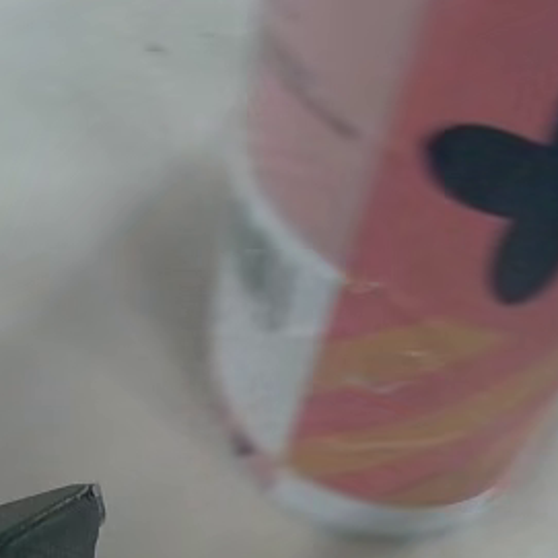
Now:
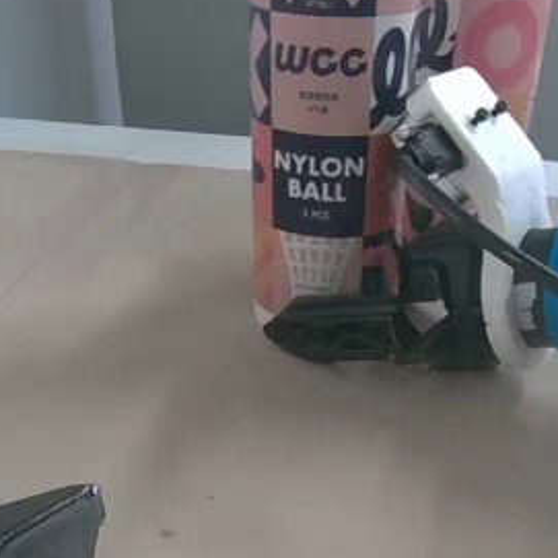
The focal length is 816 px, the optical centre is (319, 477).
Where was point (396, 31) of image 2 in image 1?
out of view
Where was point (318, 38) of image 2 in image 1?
out of view
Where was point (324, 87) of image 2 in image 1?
out of view
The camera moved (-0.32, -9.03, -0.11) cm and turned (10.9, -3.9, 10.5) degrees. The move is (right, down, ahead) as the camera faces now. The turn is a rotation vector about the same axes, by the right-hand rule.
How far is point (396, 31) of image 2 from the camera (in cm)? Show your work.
Match in image 1: out of view, so can't triangulate
Depth by eye: about 29.7 cm
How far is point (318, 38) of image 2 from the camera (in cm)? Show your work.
Match in image 1: out of view, so can't triangulate
Depth by eye: about 29.4 cm
